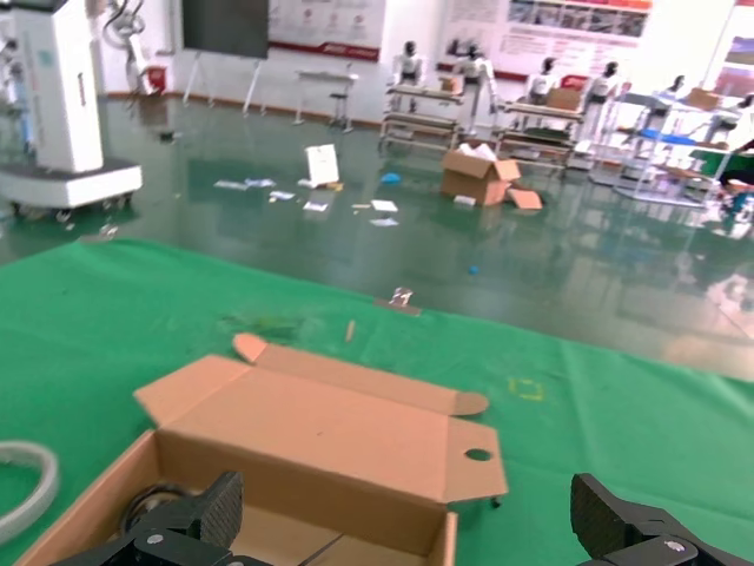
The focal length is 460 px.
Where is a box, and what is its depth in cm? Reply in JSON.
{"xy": [469, 176], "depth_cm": 406.4}
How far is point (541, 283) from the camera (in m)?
3.047
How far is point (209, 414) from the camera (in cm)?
40.2
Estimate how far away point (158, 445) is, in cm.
36.9
